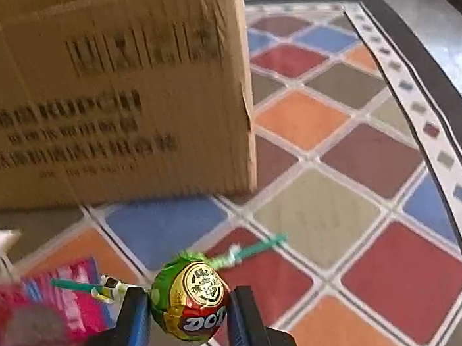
Prompt: Pick the bigger one in real life: the round green foil-wrapped lollipop or the Kupoh cardboard box @ (100, 79).
A. the round green foil-wrapped lollipop B. the Kupoh cardboard box
Response: B

Prompt: Compared with the Kupoh cardboard box @ (100, 79), is the pink packet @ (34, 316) down or up in the picture?
A. up B. down
Response: B

Prompt: Find the round green foil-wrapped lollipop in the image. Is the Kupoh cardboard box @ (100, 79) to the right or left of it?
A. right B. left
Response: B

Prompt: When the pink packet is moved to the round green foil-wrapped lollipop, does it go right or left in the photo?
A. right B. left
Response: A

Prompt: In image coordinates, must the round green foil-wrapped lollipop move up or down to reach the Kupoh cardboard box @ (100, 79)?
A. up B. down
Response: A

Prompt: Moving the round green foil-wrapped lollipop so it sits at the pink packet: farther from the camera, or closer to the camera?
A. closer B. farther
Response: B

